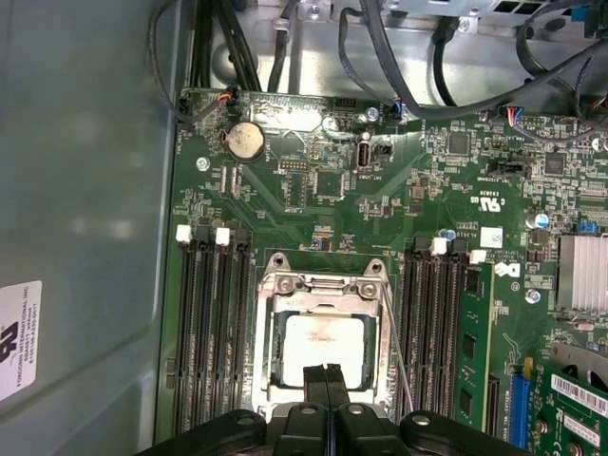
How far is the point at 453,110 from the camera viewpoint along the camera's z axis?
8.26 inches

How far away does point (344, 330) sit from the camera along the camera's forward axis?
0.673ft

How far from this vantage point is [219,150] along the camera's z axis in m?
0.214

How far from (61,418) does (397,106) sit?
0.198m

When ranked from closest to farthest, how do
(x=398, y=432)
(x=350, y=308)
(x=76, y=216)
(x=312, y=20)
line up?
(x=398, y=432) → (x=76, y=216) → (x=350, y=308) → (x=312, y=20)

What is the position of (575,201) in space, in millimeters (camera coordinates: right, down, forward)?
(161, -18, 219)

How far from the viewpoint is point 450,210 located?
0.217m

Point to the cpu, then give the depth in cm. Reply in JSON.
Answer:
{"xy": [324, 352], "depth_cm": 20.4}

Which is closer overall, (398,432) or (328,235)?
(398,432)

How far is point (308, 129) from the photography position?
216mm

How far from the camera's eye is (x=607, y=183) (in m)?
0.220

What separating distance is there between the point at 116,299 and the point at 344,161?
0.448 ft

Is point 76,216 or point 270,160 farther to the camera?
point 270,160

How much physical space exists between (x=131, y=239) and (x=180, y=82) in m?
0.101

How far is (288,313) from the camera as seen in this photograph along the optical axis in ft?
0.681

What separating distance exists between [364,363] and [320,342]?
29 millimetres

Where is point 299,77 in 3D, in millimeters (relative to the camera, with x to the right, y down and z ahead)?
(-1, -95, 231)

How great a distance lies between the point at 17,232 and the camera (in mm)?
99

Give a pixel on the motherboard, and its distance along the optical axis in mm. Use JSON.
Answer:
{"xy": [380, 189], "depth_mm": 216}
